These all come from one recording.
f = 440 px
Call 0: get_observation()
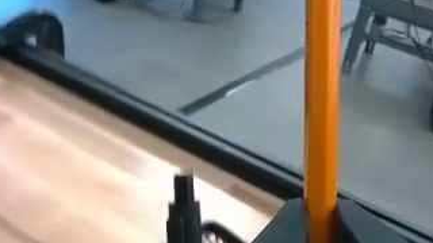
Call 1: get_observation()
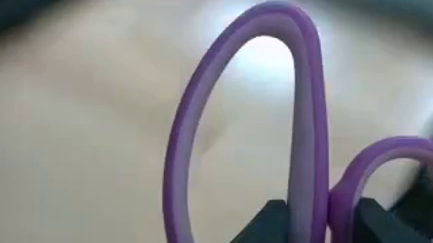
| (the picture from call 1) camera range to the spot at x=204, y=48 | 0.37 m |
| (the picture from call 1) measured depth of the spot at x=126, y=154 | 0.30 m |
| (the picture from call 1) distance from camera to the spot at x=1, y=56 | 0.38 m |
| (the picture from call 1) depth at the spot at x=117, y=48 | 0.38 m |
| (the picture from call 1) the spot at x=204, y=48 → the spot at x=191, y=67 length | 0.03 m |
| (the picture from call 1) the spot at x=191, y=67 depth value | 0.36 m |
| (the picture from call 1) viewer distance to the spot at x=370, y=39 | 0.38 m |
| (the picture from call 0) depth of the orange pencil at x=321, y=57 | 0.09 m |
